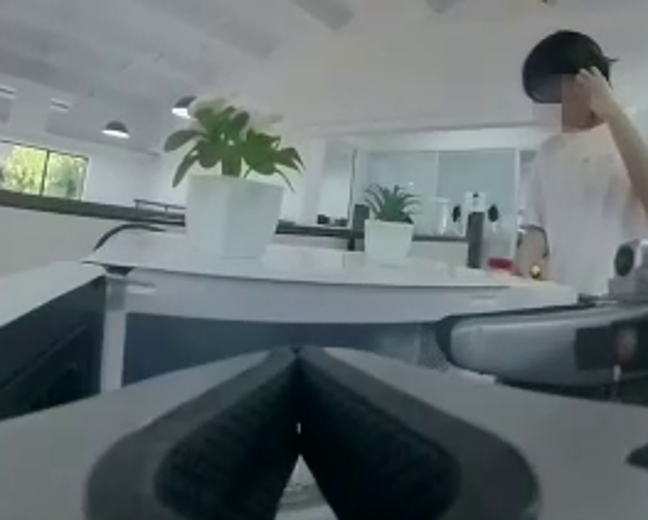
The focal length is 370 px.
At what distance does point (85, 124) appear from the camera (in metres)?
4.64

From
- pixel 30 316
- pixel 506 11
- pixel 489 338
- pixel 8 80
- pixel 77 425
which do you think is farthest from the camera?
pixel 8 80

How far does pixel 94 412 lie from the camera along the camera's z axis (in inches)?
2.81

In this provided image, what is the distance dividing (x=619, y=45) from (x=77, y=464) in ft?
14.19

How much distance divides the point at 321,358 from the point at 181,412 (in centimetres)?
4.8

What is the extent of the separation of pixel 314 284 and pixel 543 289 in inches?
9.26

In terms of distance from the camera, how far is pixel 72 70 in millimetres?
4079

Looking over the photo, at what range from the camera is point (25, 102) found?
4042 mm

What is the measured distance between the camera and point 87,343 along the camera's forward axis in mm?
179

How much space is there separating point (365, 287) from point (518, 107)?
3.82 m

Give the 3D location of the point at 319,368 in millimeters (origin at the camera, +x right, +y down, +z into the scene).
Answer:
(-1, 31, 109)

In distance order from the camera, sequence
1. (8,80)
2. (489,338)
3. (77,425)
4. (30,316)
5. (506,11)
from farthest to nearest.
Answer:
1. (8,80)
2. (506,11)
3. (489,338)
4. (30,316)
5. (77,425)

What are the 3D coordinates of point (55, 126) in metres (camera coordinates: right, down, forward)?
(-3.970, -1.765, 4.409)

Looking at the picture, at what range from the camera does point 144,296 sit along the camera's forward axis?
0.740ft

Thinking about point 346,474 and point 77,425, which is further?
point 346,474

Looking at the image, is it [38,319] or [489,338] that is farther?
[489,338]

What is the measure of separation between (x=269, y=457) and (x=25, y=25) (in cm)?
559.5

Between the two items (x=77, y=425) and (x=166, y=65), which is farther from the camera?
(x=166, y=65)

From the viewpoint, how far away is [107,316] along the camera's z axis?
21.4 centimetres

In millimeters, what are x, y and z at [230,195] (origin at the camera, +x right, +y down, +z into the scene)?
(-76, -50, 293)

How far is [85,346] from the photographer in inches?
6.95

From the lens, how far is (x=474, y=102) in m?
3.44

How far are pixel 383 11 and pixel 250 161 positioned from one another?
4089mm
